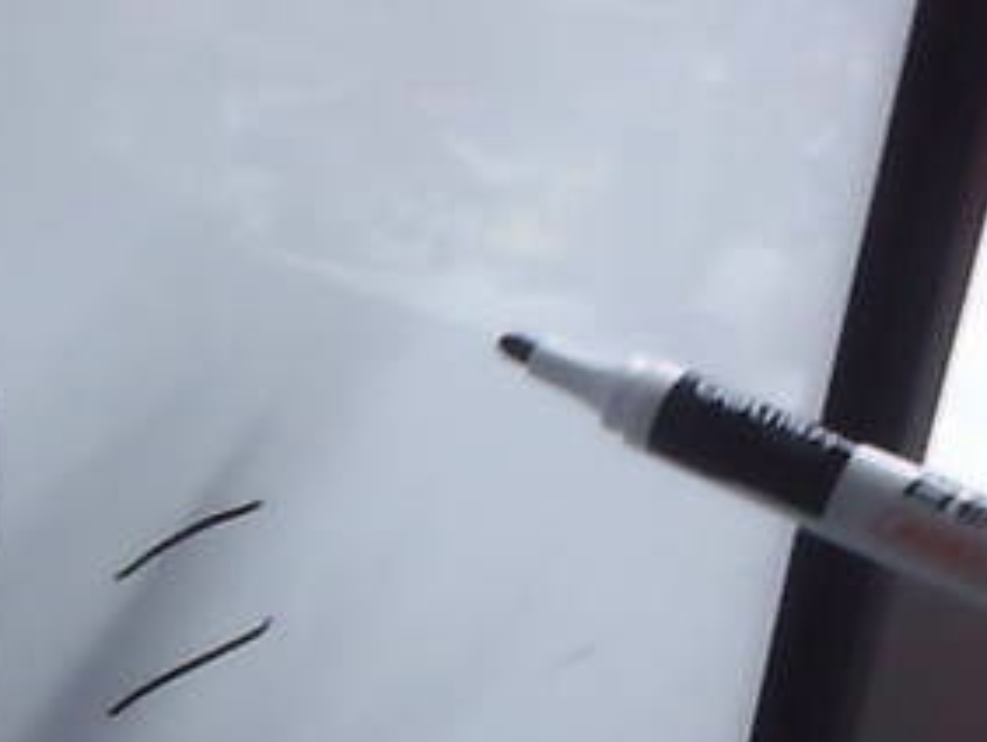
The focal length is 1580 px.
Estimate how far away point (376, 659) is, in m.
0.33
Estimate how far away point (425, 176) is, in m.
0.29
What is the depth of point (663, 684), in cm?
43.0
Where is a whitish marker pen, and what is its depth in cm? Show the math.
Location: (859, 495)
Endpoints: (860, 551), (899, 458)
Span in the image = √((899 − 860)² + (551 − 458)²) = 101 px
Actual span ≈ 1.5 cm
Depth = focal length × actual span ÷ span in the image = 1580 × 1.5 ÷ 101 = 23.5 cm
